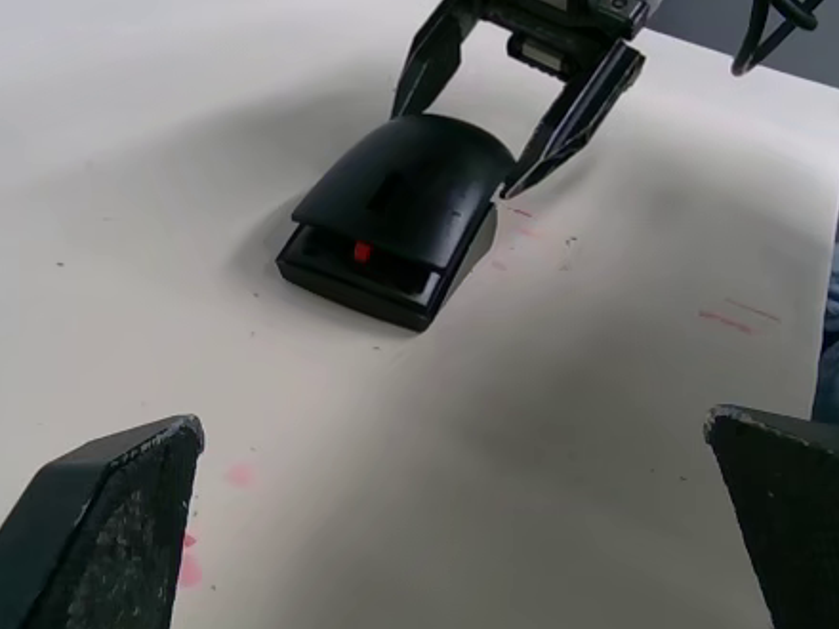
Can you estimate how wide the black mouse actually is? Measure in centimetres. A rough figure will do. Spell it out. six centimetres
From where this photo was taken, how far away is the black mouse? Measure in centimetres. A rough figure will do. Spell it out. twenty-five centimetres
